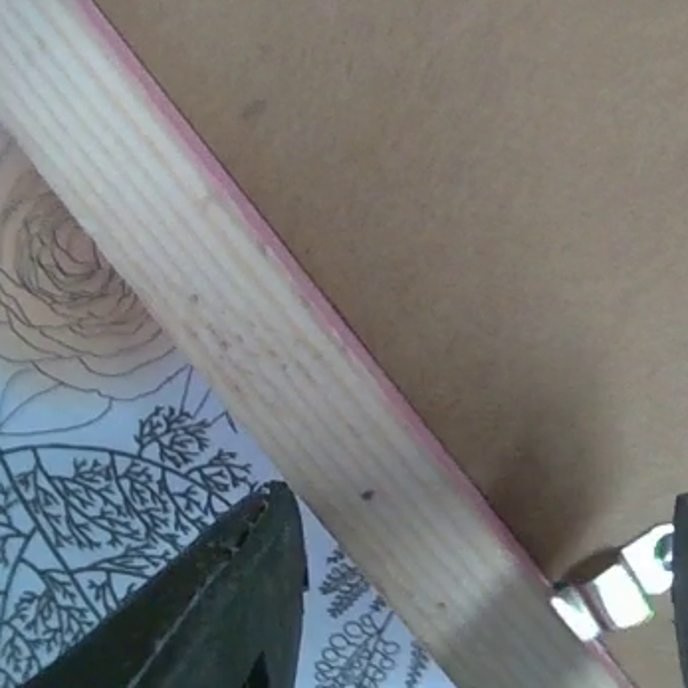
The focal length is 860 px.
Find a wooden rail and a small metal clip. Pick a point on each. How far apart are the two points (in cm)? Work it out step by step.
Wooden rail: pixel (121, 191), depth ≈ 9.5 cm
Small metal clip: pixel (613, 583), depth ≈ 11.2 cm
Gap across the image ≈ 7.6 cm
Depth gap = 11.2 − 9.5 = 1.7 cm
Distance = √(gap across the image² + depth gap²) = √(7.6² + 1.7²) = 7.8 cm
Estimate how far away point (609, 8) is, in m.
0.115
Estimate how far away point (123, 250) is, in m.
0.095
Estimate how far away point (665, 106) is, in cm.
11.6
